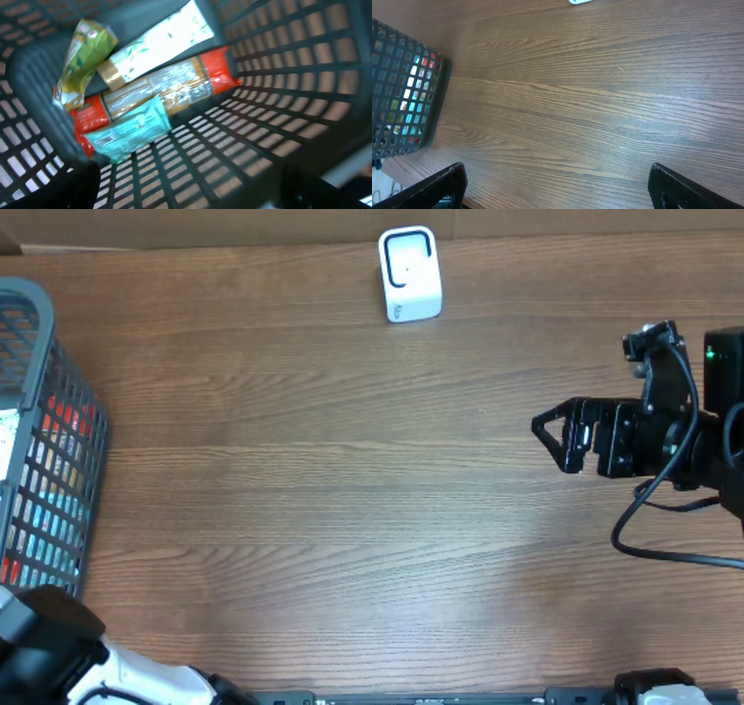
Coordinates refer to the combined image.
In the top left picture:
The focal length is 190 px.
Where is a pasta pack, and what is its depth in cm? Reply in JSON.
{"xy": [163, 87], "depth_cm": 32.5}
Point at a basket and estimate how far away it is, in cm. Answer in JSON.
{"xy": [302, 69], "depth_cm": 24.5}
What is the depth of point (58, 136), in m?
0.317
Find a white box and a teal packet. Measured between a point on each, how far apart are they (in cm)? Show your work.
White box: pixel (159, 35), depth ≈ 31.5 cm
Teal packet: pixel (128, 131), depth ≈ 30.1 cm
Difference across the image ≈ 16.5 cm
Depth difference = 31.5 − 30.1 = 1.4 cm
Total distance = √(difference across the image² + depth difference²) = √(16.5² + 1.4²) = 16.6 cm
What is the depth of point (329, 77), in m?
0.216
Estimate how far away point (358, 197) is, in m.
0.497
